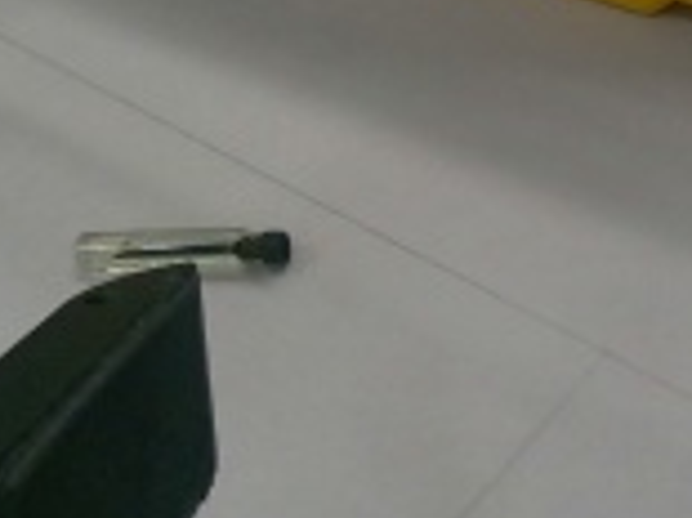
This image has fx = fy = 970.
Is the point at (287, 350) less than 500mm away from where the picture was taken?
yes
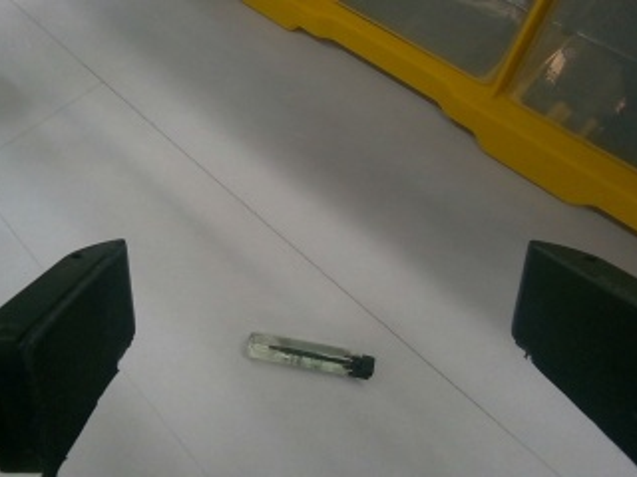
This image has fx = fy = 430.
Is the point at (510, 156) less than 110mm away from where the picture was taken?
no
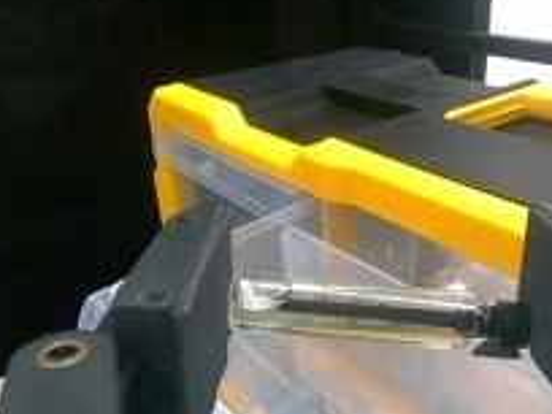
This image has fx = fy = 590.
Is the point at (163, 142) less than 400mm away from where the picture was taken?
yes
